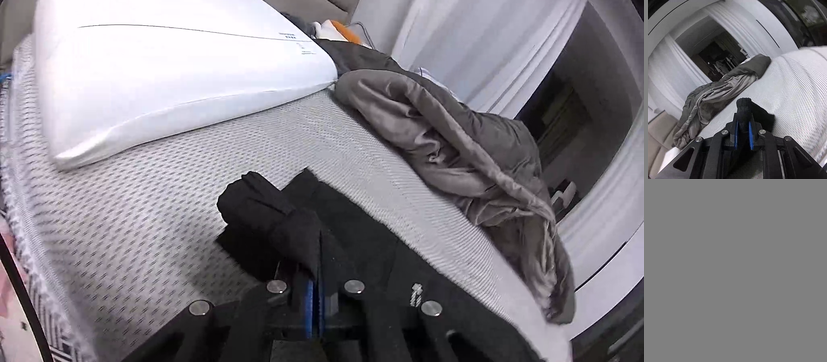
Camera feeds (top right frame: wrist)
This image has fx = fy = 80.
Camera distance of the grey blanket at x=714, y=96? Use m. Maybe 0.747 m.
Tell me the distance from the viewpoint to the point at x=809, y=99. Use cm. I'd estimate 21.1 cm.
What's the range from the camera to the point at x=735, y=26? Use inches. I'd say 60.5 in.
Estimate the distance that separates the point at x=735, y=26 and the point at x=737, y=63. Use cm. That's roughly 189.7 cm.
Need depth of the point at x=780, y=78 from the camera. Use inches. 18.6 in or so.
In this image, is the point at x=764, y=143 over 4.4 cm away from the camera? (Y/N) Y
